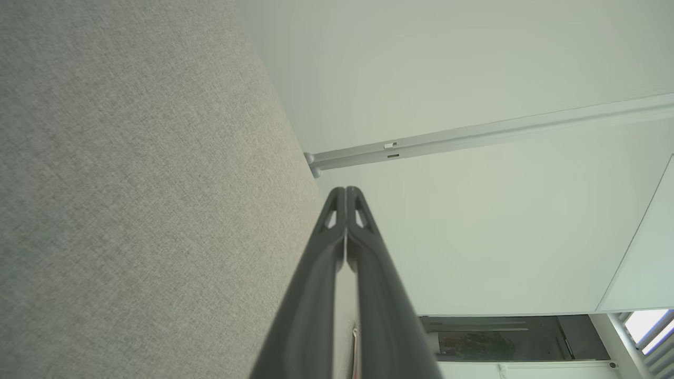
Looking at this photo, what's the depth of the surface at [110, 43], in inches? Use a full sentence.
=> Seen from the camera, the surface at [110, 43] lies at a depth of 6.3 in.
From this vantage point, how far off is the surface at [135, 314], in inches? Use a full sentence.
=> The estimated depth of the surface at [135, 314] from the camera is 6.1 in.
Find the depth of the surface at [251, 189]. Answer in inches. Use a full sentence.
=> The estimated depth of the surface at [251, 189] from the camera is 11.0 in.
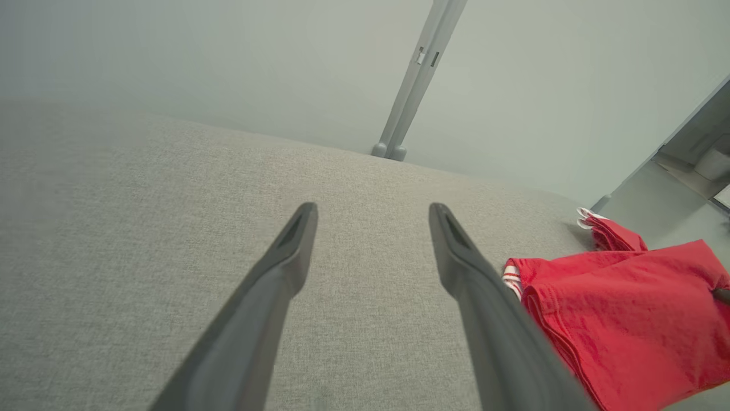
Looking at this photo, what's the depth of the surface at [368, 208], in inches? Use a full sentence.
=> Seen from the camera, the surface at [368, 208] lies at a depth of 12.8 in.
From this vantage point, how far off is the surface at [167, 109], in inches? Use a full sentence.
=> The estimated depth of the surface at [167, 109] from the camera is 21.9 in.
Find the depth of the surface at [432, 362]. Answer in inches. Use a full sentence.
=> The estimated depth of the surface at [432, 362] from the camera is 8.5 in.
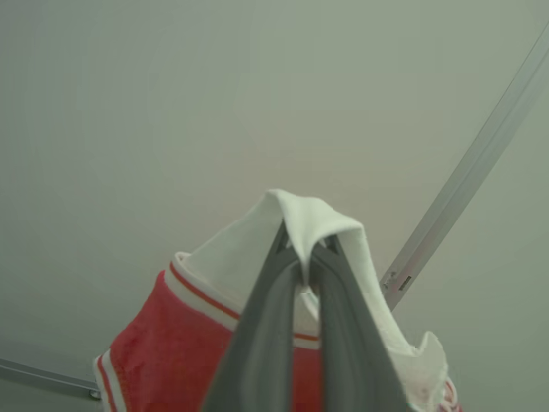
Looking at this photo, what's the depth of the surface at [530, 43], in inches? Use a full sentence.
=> Seen from the camera, the surface at [530, 43] lies at a depth of 12.4 in.
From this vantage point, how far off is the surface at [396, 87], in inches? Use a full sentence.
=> The estimated depth of the surface at [396, 87] from the camera is 13.0 in.
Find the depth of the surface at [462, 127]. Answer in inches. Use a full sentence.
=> The estimated depth of the surface at [462, 127] from the camera is 12.9 in.
